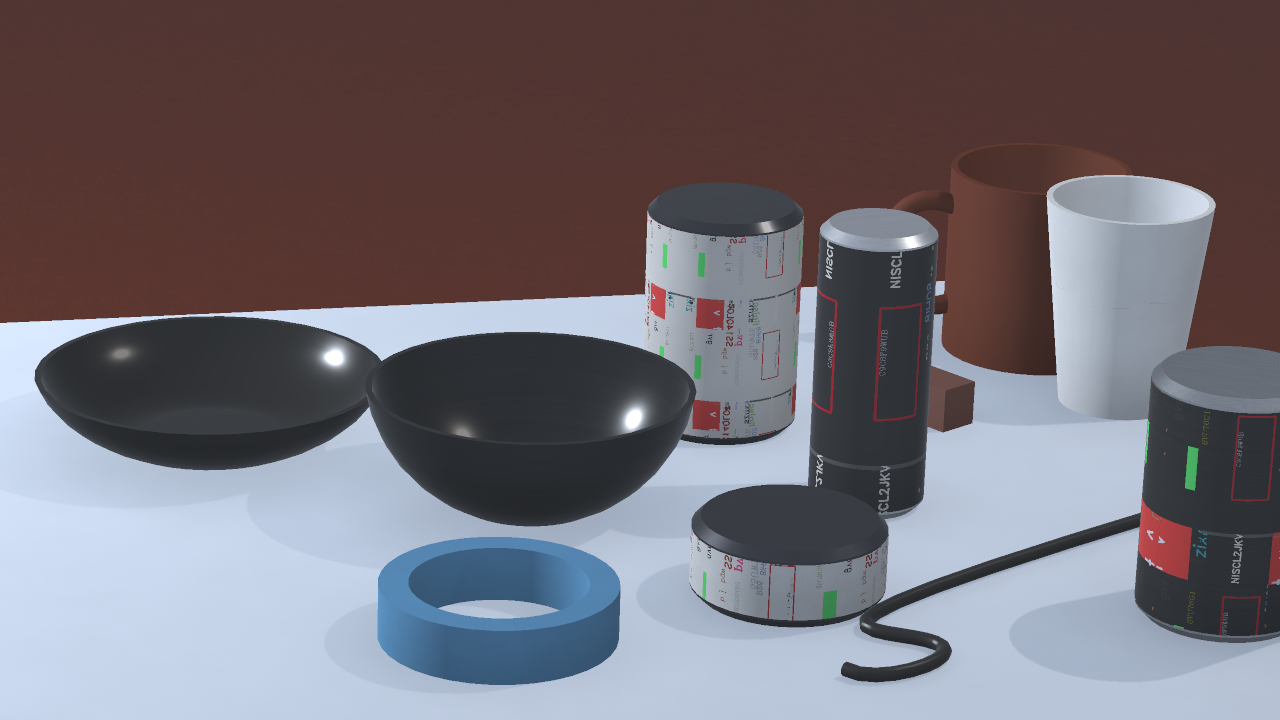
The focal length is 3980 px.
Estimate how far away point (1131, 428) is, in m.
1.925
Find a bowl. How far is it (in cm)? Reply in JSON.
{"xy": [208, 389], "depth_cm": 191.7}
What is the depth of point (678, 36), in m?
5.650
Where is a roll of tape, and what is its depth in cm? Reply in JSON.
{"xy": [498, 639], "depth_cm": 161.2}
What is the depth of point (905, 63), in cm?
554.8
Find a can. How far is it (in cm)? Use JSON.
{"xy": [727, 304], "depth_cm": 185.9}
